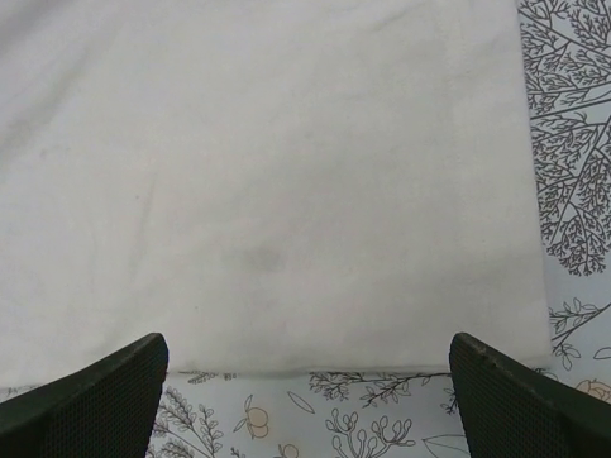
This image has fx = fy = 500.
the fabric at pixel (270, 168) fingertip range: 85 mm
